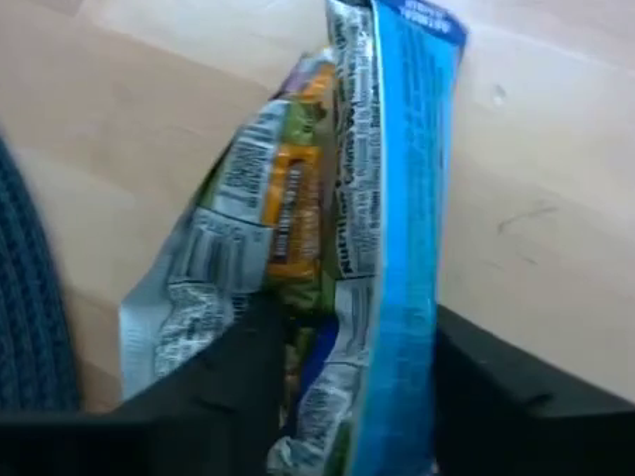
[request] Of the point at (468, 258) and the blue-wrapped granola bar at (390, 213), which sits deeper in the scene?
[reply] The point at (468, 258).
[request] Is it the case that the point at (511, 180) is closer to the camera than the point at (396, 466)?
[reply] No.
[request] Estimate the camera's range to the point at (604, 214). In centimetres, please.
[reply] ~11.1 cm.
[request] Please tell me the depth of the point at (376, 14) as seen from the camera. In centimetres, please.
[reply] ~8.7 cm.
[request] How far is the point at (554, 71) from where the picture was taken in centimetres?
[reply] ~12.1 cm.
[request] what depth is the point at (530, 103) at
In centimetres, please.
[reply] ~11.9 cm.
